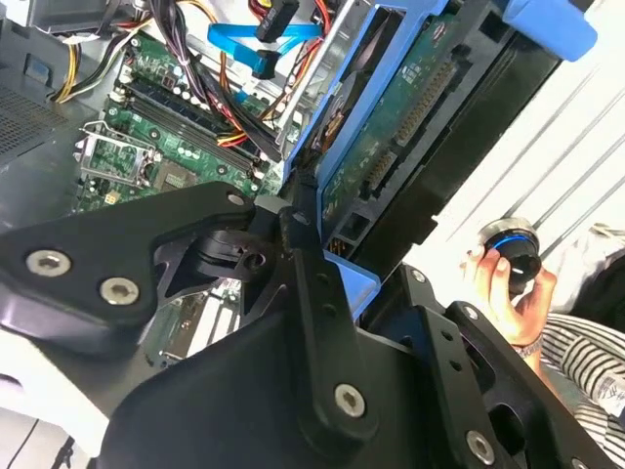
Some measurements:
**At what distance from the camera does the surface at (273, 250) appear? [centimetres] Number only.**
10.8

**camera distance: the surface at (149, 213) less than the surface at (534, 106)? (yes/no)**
Yes.

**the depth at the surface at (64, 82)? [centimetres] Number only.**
34.9

